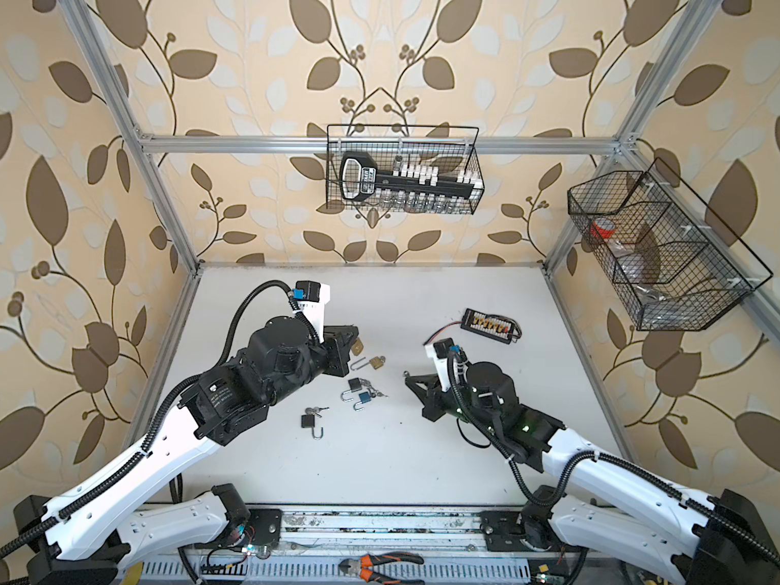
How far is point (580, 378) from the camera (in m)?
0.980
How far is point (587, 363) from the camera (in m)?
1.048
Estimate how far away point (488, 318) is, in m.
1.077
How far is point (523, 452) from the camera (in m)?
0.569
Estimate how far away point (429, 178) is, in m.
0.840
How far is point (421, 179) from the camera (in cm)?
83.8
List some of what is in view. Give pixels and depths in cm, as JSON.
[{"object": "black socket holder rail", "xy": [358, 183], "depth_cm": 87.5}, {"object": "back wire basket", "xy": [418, 176], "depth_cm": 84.0}, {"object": "black padlock open shackle", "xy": [307, 421], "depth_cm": 89.8}]
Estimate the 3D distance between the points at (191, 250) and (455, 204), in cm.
83.7
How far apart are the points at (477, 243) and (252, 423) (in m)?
0.970
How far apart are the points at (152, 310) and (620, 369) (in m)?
1.249
